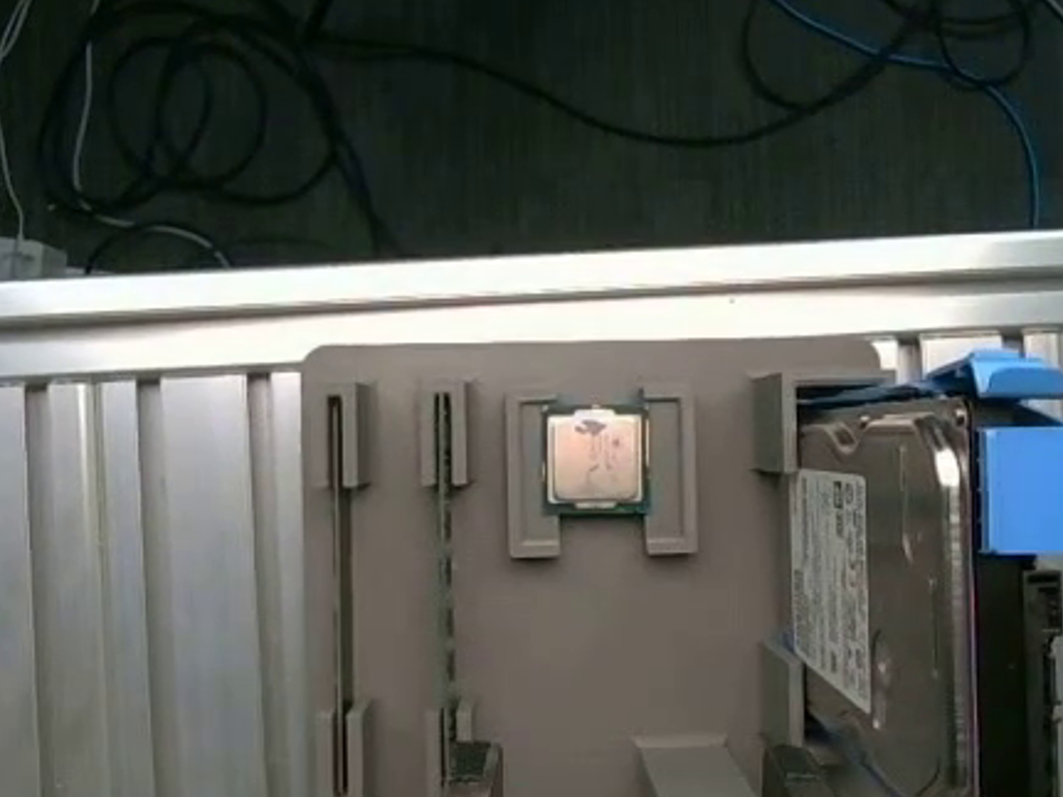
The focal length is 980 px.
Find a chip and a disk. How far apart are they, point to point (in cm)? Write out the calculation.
Chip: pixel (595, 457), depth ≈ 33.5 cm
Disk: pixel (884, 615), depth ≈ 24.1 cm
Difference across the image ≈ 7.7 cm
Depth difference = 33.5 − 24.1 = 9.4 cm
Total distance = √(difference across the image² + depth difference²) = √(7.7² + 9.4²) = 12.2 cm
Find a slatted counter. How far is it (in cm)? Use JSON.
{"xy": [28, 640], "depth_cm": 34.4}
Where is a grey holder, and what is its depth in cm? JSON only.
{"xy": [521, 689], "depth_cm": 34.3}
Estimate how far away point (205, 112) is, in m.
1.18
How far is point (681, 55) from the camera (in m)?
1.20
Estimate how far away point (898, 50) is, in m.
1.21
